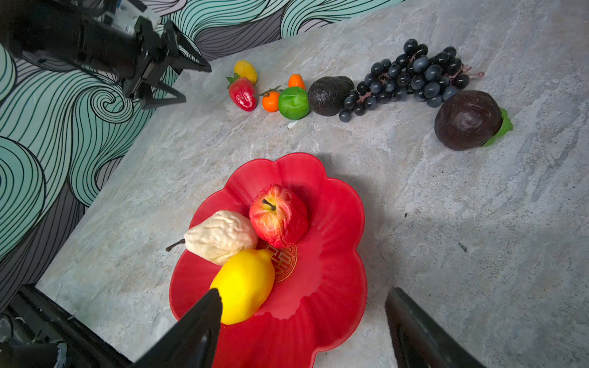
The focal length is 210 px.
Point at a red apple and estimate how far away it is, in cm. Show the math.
Location: (277, 210)
Edge pixels: (256, 197), (301, 237)
Apparent size = sqrt((301 - 256)^2 + (237 - 197)^2) = 60 px
True size ≈ 7.2 cm
Depth = focal length * true size / apparent size = 210 * 7.2 / 60 = 25.2 cm
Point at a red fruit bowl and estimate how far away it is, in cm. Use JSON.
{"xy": [307, 317], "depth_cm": 21.9}
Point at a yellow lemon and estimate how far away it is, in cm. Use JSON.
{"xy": [244, 279], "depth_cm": 21.7}
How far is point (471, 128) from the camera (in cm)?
21.6
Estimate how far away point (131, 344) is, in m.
0.304
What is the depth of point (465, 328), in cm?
18.2
